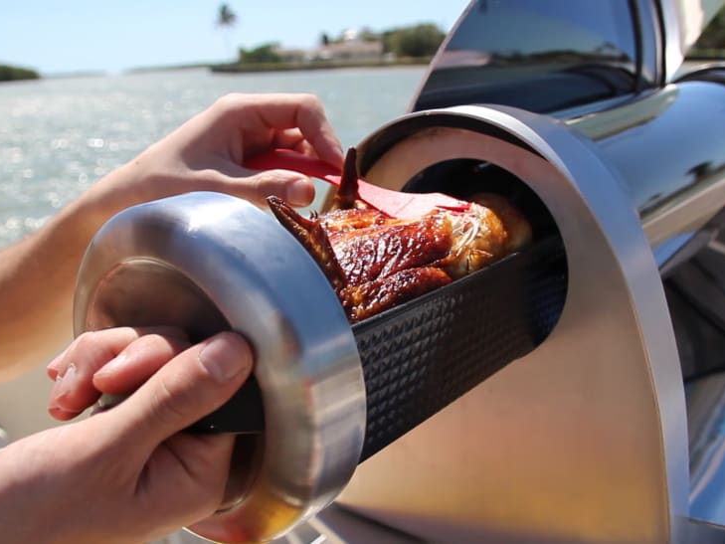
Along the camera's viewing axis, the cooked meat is 634mm out.
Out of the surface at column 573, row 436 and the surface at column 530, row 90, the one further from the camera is the surface at column 530, row 90.
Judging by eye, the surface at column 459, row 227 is 663mm from the camera.
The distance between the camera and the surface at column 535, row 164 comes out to 662mm.
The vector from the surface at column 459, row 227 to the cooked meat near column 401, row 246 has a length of 50mm.
